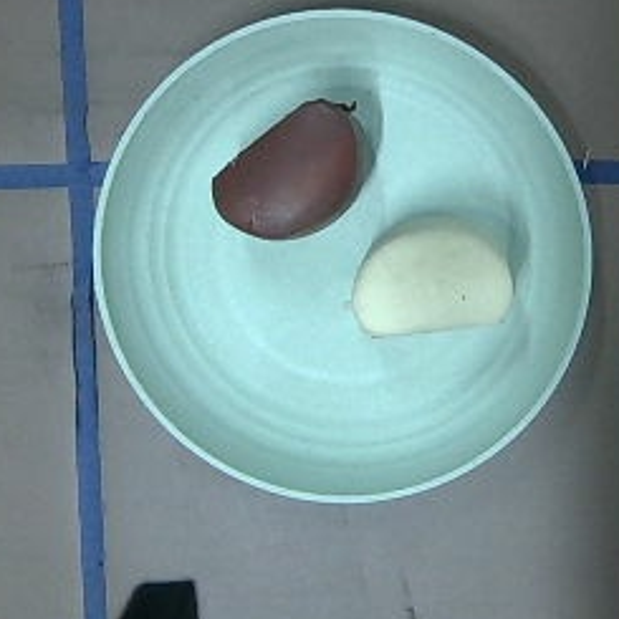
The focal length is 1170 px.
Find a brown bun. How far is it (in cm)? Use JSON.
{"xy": [294, 175], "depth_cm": 44.7}
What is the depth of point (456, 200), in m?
0.487
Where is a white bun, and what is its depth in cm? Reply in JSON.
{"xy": [433, 281], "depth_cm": 45.1}
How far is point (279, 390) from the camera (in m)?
0.496
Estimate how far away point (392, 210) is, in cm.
48.8
